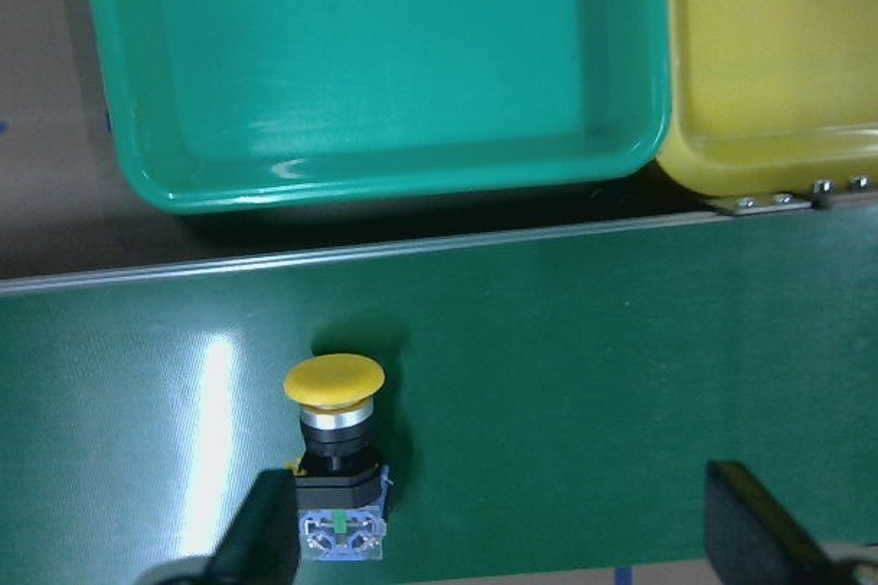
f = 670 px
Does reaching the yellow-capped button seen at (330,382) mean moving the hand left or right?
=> left
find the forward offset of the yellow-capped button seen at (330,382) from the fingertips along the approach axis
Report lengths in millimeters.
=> 100
